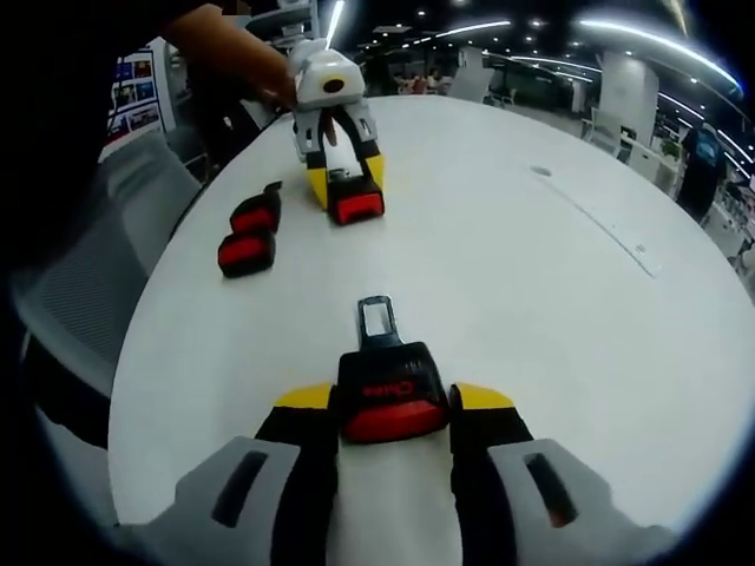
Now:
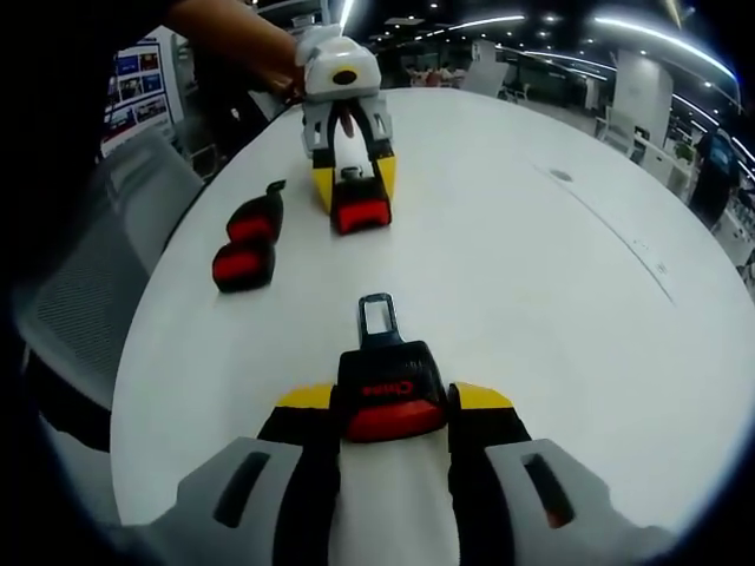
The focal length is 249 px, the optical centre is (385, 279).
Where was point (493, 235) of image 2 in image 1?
[478, 224]
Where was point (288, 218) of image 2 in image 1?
[285, 214]
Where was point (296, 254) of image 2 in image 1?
[296, 245]
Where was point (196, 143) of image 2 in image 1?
[188, 151]
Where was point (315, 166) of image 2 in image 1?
[309, 167]
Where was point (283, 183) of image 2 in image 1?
[280, 183]
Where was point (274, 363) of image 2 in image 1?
[278, 340]
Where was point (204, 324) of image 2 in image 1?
[208, 311]
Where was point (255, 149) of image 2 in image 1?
[249, 155]
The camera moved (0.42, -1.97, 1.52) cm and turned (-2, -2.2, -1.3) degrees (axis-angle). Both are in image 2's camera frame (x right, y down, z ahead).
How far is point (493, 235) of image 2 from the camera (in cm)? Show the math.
Match in image 1: (478, 224)
Lens distortion: too large to triangulate
Depth: about 21.0 cm
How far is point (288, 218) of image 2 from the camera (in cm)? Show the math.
Match in image 1: (285, 214)
Lens distortion: small
With the camera's turn undone = (285, 214) rotated by (2, 2.2, 1.3) degrees = (297, 203)
Parallax in y = 203 - 218 = -15 px
Pixels from centre = 203 - 279 = -76 px
Depth = (focal length * move down - pixels from centre * move ahead) / parallax = (249 * (-1.97) - (-76) * 1.52) / (-15) = (-490.53 - (-115.52)) / (-15) = -375.01 / (-15) = 25.0 cm
